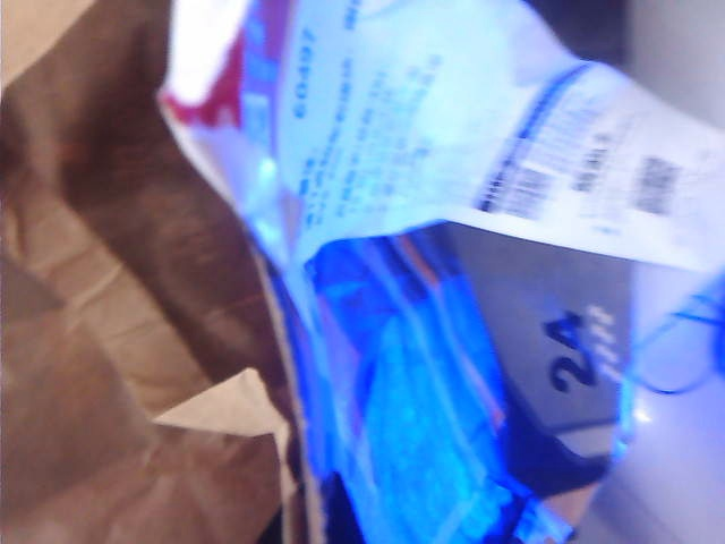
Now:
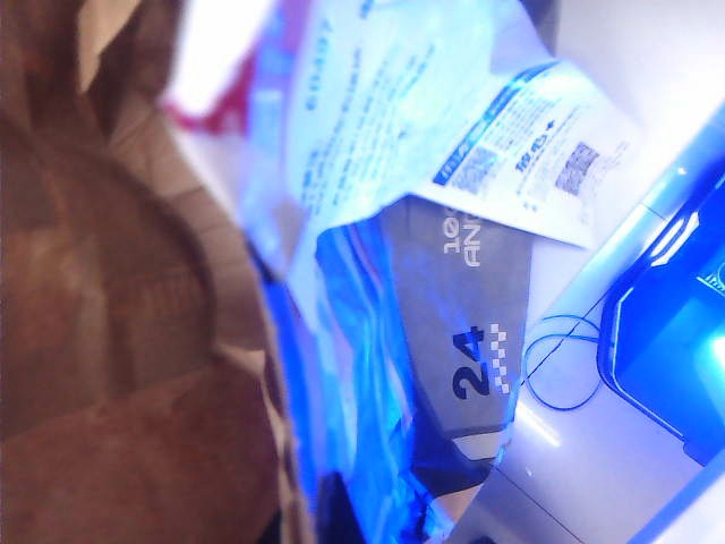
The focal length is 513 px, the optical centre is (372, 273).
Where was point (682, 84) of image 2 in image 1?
out of view
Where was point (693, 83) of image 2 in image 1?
out of view
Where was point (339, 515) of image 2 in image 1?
on the gripper
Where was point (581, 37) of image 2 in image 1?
out of view
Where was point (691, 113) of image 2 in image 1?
out of view
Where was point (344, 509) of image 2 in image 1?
on the gripper
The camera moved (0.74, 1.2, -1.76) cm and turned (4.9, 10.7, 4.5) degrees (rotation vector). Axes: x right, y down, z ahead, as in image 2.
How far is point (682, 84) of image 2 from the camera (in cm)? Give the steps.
Same point in image 1: out of view, so can't triangulate
Depth by eye: about 29.2 cm
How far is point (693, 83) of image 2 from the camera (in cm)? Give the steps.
Same point in image 1: out of view, so can't triangulate
Depth by eye: about 29.0 cm
